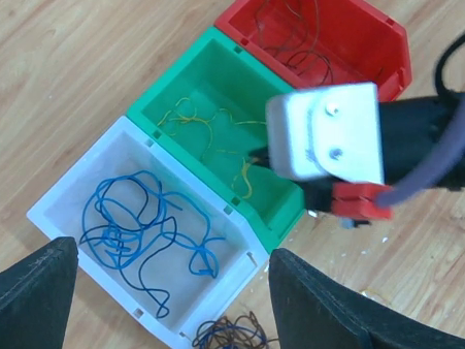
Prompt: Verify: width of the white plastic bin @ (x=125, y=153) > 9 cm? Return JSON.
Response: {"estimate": true}

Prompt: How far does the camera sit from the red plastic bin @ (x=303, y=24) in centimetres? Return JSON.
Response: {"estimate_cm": 48.4}

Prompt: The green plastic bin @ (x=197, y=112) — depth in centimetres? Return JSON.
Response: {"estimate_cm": 47.5}

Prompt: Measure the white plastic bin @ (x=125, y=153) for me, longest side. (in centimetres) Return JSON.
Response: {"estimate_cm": 18.4}

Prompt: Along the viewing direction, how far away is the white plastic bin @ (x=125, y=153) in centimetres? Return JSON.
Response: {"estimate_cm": 42.7}

